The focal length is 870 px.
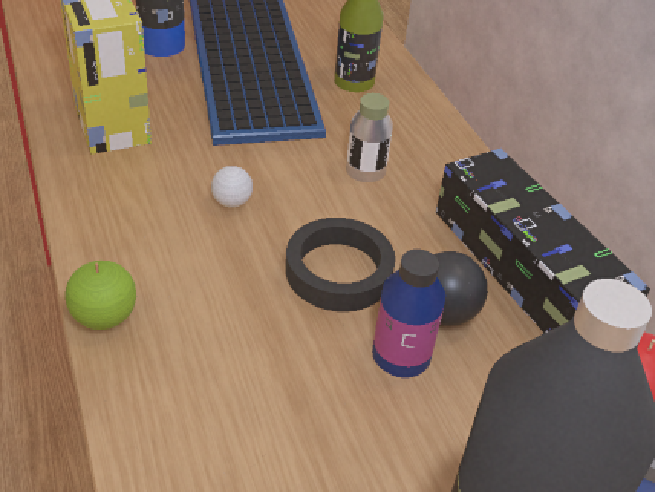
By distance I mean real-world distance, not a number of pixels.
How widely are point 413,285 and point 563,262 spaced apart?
0.536ft

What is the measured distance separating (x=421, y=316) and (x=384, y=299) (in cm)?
3.3

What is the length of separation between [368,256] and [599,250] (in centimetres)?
21.3

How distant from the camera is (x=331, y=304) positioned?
2.614 ft

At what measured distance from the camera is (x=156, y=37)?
107.6 cm

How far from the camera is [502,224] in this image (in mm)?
811

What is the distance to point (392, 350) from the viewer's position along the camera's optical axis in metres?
0.734

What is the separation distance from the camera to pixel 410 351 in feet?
2.395

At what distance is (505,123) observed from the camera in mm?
1486

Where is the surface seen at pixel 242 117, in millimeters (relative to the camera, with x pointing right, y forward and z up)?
(-97, 984, 147)

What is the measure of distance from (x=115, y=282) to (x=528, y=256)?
1.200ft

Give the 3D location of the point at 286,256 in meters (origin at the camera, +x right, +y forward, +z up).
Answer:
(-0.038, 0.815, -0.010)

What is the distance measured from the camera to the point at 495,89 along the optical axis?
4.908ft

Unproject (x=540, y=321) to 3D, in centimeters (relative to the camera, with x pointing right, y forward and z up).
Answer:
(19.2, 80.1, -6.7)

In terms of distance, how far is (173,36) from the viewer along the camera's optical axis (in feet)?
3.552

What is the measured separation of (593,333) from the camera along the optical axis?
0.399m
